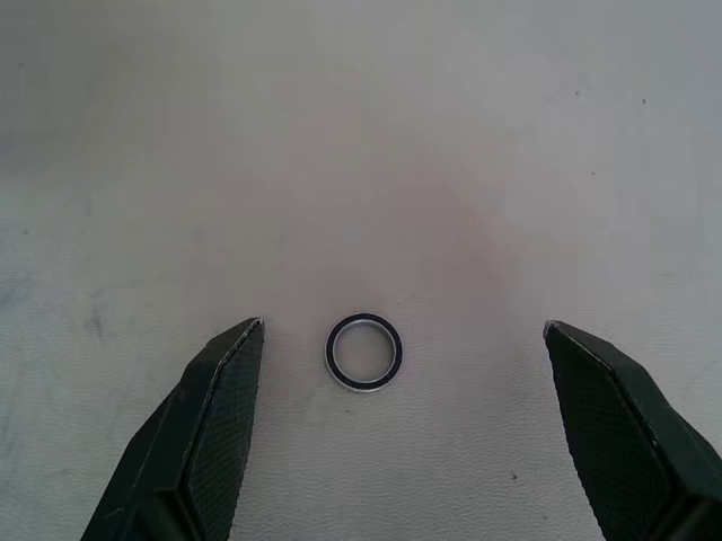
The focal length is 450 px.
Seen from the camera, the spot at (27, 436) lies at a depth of 9.7 cm.
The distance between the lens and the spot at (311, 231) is 12.3 cm.
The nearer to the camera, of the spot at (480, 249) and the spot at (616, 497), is the spot at (616, 497).
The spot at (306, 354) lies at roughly 11.0 cm from the camera.
